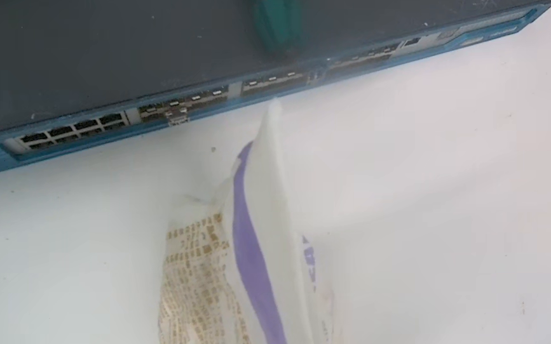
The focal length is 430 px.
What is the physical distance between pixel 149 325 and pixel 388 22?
0.26 m

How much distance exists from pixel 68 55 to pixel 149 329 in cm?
16.1

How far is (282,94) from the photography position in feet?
1.10

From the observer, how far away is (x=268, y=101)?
0.33m

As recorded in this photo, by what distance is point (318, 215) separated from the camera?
0.32m

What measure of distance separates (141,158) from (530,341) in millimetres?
333

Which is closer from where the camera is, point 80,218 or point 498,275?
point 80,218

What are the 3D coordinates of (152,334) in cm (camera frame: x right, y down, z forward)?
(-7.8, 10.0, 28.0)

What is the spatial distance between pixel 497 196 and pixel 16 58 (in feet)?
1.16

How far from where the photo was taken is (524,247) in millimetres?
340

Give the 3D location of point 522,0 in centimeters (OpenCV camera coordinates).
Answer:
(20.6, -13.2, 34.6)

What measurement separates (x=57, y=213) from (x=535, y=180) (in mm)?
377

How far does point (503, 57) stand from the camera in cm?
38.6

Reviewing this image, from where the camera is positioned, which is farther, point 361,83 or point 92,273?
point 361,83

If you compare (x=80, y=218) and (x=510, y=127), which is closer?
(x=80, y=218)

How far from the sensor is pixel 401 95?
35.7cm

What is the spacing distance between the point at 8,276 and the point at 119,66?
0.14 metres

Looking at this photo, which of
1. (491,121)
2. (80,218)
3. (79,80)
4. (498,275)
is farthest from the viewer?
(491,121)

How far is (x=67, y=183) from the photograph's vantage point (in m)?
0.30

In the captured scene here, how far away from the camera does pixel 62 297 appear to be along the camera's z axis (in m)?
0.28

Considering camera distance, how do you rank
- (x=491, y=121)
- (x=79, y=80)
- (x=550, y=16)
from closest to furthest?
(x=79, y=80) → (x=491, y=121) → (x=550, y=16)

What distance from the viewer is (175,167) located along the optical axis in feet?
1.02

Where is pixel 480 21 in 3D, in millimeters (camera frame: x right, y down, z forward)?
(166, -112, 339)
